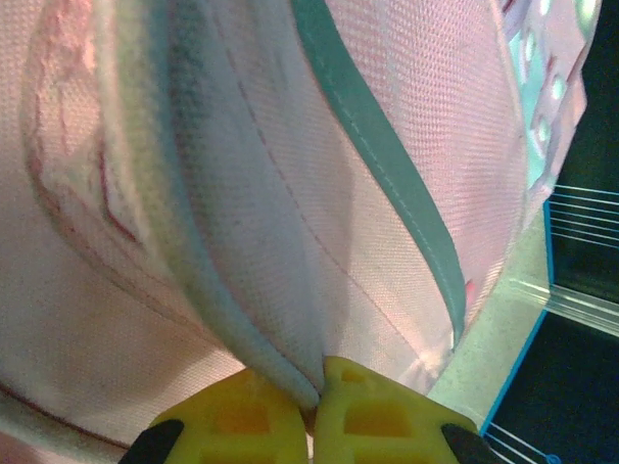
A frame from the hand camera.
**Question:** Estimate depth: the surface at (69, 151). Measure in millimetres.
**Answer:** about 61 millimetres

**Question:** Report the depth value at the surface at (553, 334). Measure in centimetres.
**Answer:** about 70.9 centimetres

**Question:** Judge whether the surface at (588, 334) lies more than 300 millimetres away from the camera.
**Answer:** yes

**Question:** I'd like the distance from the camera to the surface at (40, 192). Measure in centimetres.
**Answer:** about 6.2 centimetres

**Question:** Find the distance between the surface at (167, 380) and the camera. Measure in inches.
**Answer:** about 3.3 inches

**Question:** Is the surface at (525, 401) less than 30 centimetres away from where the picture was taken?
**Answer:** no

